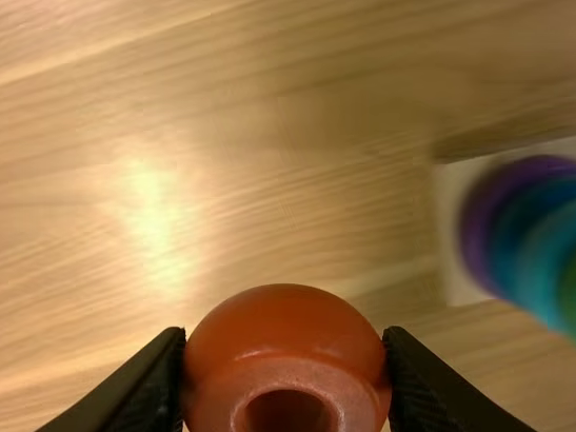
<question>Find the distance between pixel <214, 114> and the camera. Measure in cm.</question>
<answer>20 centimeters</answer>
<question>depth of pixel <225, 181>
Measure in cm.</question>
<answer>22 centimeters</answer>
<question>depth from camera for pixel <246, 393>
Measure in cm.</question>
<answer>8 centimeters</answer>
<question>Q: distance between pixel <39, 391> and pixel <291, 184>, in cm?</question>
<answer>21 centimeters</answer>
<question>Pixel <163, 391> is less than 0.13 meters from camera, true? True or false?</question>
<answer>True</answer>
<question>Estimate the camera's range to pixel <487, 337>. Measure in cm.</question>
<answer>27 centimeters</answer>
